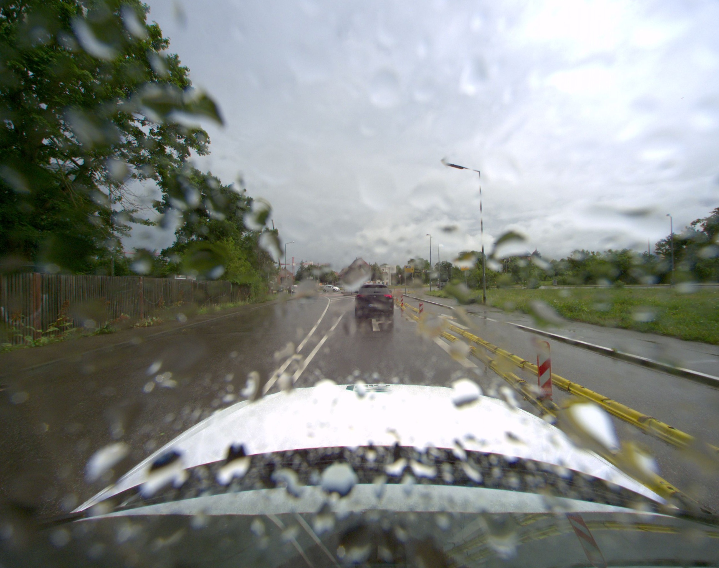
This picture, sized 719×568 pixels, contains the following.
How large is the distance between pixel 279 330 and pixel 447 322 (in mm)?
6010

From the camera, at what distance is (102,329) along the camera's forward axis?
9.49m

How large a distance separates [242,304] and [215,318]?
362 inches

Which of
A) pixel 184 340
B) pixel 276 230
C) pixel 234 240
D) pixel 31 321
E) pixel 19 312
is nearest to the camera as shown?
pixel 19 312

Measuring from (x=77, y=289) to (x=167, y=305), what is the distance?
15.5 feet

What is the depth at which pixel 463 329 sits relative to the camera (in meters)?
7.98

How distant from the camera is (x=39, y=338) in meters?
7.72

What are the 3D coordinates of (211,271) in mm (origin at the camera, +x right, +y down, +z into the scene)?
(-14739, -1088, 25936)

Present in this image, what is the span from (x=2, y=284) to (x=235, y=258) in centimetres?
2105

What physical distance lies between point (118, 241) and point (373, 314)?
695 inches

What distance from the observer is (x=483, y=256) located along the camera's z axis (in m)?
16.7

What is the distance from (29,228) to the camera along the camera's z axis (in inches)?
554

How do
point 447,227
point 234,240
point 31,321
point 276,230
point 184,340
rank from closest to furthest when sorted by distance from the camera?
point 31,321 < point 184,340 < point 447,227 < point 234,240 < point 276,230

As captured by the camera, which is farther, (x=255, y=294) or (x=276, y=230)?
(x=276, y=230)

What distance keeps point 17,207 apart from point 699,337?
90.8ft

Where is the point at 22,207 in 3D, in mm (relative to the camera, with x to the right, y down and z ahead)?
(-18674, -4021, 14707)

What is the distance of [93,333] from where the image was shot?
9.13m

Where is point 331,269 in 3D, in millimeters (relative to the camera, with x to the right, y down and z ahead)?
(-5296, -2088, 42498)

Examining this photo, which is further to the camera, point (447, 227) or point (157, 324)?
point (447, 227)

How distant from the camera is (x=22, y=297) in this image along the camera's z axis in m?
7.45

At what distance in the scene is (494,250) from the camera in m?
17.8

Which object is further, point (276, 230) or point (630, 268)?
point (630, 268)

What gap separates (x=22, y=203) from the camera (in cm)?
1473
